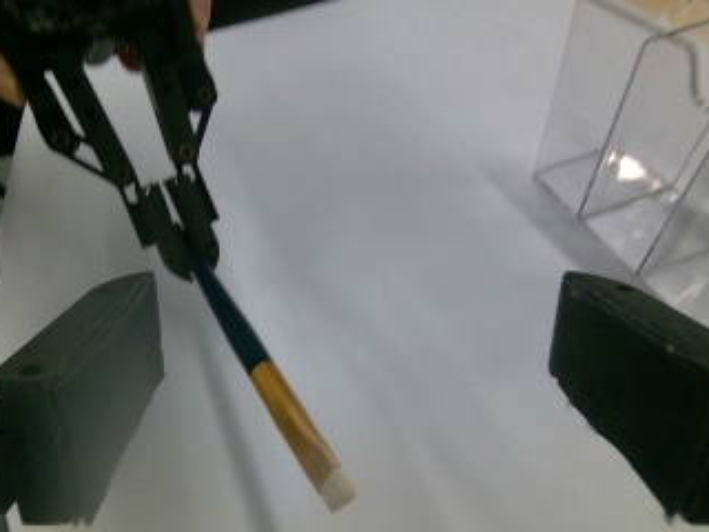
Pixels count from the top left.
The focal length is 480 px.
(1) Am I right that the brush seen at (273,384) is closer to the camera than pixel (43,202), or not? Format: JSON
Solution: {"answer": true}
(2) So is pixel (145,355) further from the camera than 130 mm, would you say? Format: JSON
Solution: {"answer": false}
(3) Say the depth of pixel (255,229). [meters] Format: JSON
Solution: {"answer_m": 0.274}
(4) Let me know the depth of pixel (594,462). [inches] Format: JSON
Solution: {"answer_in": 7.2}
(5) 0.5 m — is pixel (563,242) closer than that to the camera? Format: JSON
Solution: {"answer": true}
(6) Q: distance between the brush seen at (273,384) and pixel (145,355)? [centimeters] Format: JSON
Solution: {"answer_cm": 3.5}
